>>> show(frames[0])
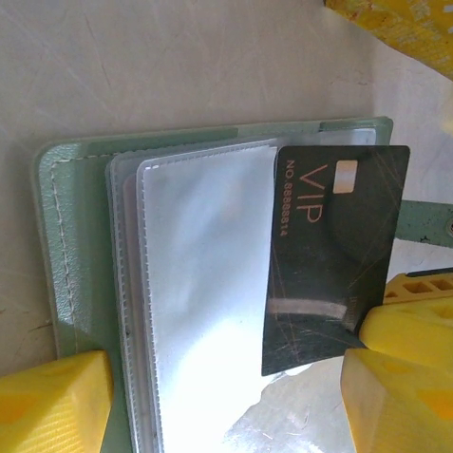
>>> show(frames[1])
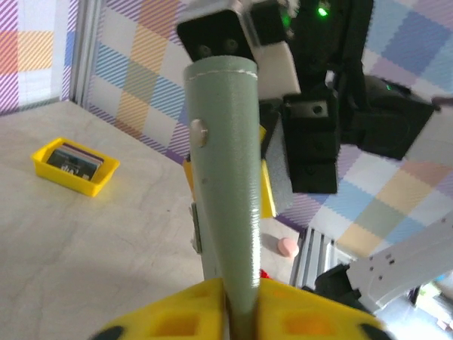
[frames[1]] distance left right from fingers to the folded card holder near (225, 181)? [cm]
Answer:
Left by 0.4 cm
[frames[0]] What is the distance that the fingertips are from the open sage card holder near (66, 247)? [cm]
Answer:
4.8 cm
